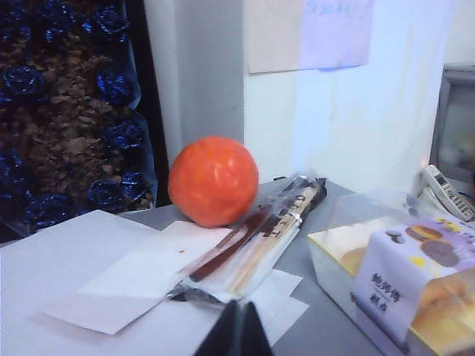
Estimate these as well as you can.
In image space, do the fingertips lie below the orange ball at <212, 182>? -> Yes.
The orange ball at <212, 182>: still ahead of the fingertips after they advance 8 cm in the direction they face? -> yes
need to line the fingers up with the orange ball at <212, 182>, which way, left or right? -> Looks like left.
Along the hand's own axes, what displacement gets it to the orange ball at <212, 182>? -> It's 4.6 cm left, 9.0 cm down and 19.2 cm forward.
